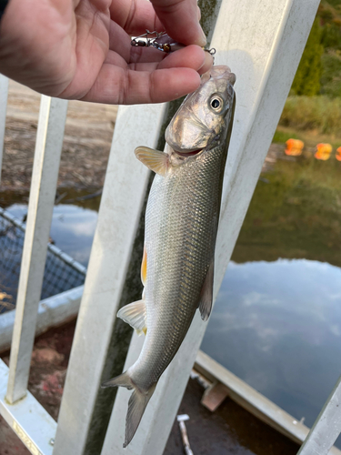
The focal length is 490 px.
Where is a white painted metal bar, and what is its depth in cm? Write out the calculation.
Position in the image: (36, 240)
Opposite edges: (15, 401), (53, 98)
Size in the image = √((53 − 15)² + (401 − 98)²) = 305 px
True size ≈ 45.0 cm
Distance from the camera = focal length × true size ÷ size in the image = 490 × 45.0 ÷ 305 = 72.3 cm
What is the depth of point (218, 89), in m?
0.463
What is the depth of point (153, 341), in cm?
49.9
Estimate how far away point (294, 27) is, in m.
0.481
